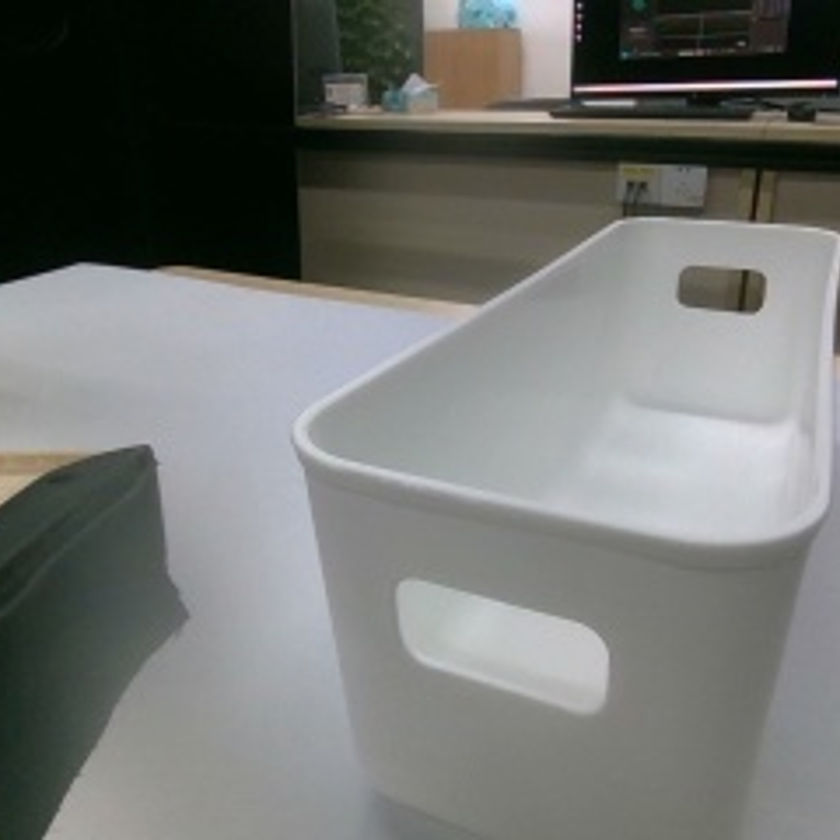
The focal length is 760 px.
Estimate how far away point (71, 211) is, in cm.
160.4
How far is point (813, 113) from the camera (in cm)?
151.2
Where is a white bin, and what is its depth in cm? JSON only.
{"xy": [568, 467], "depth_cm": 32.5}
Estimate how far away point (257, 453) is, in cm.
35.4
